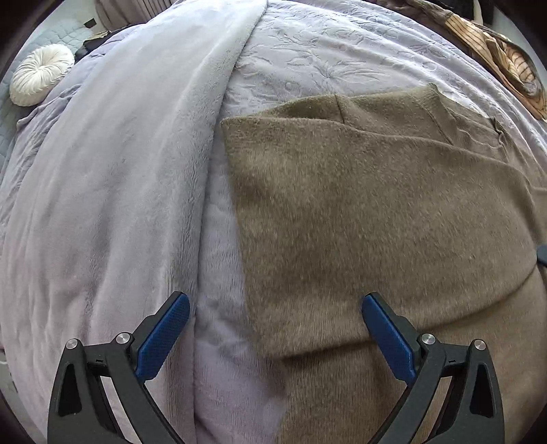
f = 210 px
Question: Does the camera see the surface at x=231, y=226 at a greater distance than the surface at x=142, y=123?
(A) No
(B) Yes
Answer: (A)

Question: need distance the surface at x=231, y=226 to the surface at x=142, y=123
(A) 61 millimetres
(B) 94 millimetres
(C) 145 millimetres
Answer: (C)

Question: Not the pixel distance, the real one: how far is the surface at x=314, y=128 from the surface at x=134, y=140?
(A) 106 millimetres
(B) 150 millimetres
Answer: (B)

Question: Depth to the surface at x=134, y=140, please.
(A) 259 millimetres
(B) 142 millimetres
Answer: (B)

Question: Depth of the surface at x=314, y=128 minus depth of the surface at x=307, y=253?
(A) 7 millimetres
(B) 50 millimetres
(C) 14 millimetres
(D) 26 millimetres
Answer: (D)

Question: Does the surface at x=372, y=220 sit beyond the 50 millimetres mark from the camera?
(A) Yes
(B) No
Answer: (A)

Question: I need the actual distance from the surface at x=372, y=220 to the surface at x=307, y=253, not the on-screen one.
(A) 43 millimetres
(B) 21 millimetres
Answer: (A)

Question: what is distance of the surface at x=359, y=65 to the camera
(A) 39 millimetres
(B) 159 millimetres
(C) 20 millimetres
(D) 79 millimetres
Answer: (B)

